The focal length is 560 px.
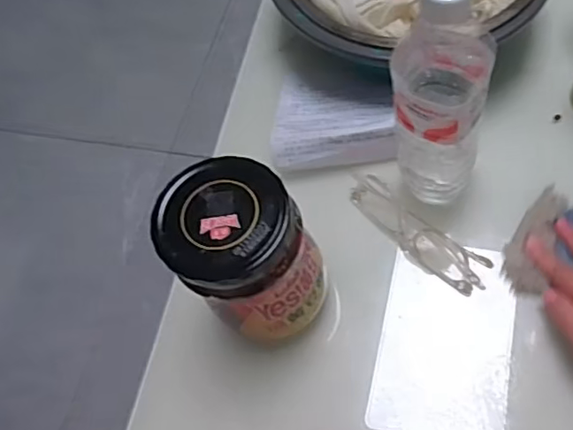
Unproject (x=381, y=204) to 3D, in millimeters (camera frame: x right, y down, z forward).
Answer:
(87, -9, 504)

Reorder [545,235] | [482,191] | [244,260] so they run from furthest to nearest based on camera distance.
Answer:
1. [482,191]
2. [545,235]
3. [244,260]

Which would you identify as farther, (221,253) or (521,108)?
(521,108)

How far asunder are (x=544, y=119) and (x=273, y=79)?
0.898 ft

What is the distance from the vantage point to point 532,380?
1.354 ft

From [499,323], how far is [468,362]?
4.2 centimetres

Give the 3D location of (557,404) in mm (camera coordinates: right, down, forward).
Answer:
(208, 146, 401)

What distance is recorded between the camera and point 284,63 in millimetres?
601

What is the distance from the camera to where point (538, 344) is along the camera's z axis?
42.2cm

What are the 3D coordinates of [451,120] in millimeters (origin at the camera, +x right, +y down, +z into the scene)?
(112, -64, 369)

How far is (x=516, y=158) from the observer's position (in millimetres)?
500

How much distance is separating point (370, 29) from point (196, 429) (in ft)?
1.149

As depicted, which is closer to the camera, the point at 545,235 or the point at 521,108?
the point at 545,235

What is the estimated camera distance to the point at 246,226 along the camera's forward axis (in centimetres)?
35.4

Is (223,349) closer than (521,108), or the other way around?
(223,349)

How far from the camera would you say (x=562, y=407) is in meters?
0.399

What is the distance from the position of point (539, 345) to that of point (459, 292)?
0.256ft

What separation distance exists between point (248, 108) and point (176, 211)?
23.1 centimetres

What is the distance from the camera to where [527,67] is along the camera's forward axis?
21.33 inches

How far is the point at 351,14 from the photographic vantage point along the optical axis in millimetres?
492

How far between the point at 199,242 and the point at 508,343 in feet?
0.838

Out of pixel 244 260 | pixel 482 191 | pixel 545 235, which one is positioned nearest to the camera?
pixel 244 260

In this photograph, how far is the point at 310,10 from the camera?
0.502 m
